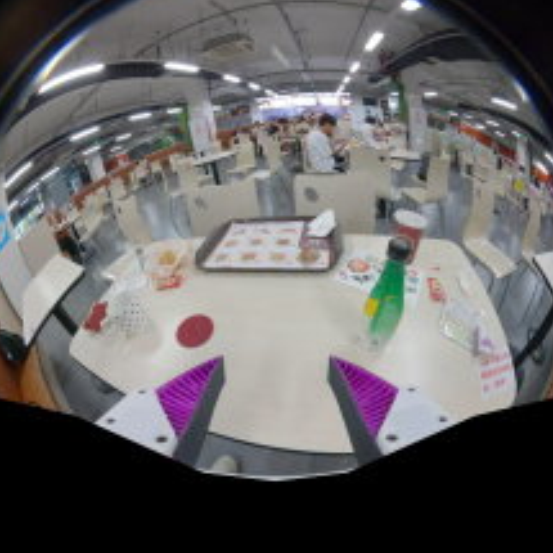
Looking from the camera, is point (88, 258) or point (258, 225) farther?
point (88, 258)

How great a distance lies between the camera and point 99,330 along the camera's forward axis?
47.3 centimetres

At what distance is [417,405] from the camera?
0.233ft

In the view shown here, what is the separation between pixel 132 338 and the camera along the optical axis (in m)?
0.450

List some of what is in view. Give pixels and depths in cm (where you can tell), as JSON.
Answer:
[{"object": "clear cup", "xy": [135, 309]}, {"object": "person", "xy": [320, 145], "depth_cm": 215.2}, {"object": "small dark red disc", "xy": [196, 327], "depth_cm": 45.9}, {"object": "white desk", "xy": [271, 351], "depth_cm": 39.6}, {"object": "dark tray", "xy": [266, 245], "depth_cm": 66.4}]

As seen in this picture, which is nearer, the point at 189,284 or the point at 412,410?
the point at 412,410

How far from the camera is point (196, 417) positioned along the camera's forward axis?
0.079 m

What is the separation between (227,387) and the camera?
13.63 inches

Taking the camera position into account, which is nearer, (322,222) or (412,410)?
(412,410)

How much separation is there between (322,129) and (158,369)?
106.76 inches

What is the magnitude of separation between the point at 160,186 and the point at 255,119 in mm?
3973

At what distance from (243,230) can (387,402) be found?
0.739 meters

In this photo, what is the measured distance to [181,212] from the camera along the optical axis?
10.828 feet

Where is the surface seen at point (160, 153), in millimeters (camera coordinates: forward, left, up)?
(5599, 3658, 3902)

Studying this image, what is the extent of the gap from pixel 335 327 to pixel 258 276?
243 mm

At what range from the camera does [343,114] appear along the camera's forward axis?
18.466ft

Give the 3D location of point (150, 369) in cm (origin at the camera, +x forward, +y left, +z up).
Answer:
(38.2, 26.0, -19.1)

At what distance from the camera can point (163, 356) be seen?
0.406m
